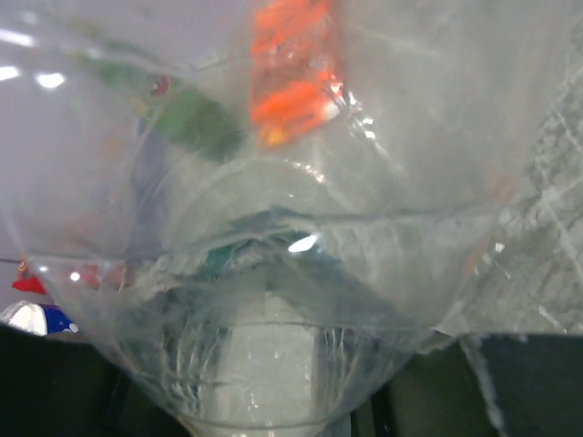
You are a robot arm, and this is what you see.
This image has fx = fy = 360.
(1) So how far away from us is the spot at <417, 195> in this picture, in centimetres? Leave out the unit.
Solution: 28.2
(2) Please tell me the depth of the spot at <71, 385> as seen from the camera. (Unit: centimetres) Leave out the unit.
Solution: 3.1
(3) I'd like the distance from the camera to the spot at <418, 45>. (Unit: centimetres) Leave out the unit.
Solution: 31.8
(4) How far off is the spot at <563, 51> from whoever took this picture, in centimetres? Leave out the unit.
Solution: 24.9
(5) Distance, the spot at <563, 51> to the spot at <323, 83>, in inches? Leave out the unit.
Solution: 7.3
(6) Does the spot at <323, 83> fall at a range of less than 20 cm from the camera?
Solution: no
